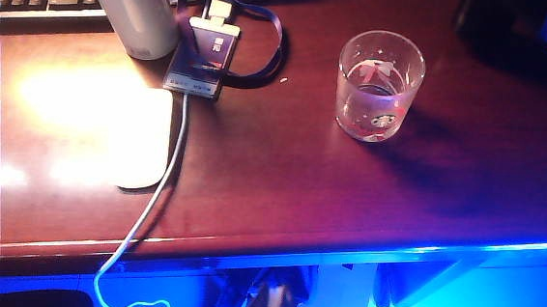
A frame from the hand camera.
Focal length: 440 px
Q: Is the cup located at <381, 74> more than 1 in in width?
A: Yes
